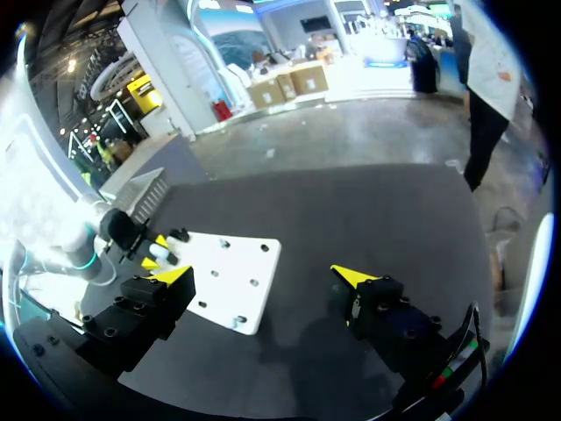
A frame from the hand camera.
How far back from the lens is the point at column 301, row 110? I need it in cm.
251.3 cm
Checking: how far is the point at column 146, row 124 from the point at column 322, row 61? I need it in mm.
4193 mm
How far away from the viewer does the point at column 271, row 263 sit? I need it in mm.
279 mm
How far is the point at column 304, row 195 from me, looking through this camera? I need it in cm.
35.7 cm
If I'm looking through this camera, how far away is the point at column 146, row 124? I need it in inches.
140.3 in
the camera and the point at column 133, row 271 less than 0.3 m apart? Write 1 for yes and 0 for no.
0
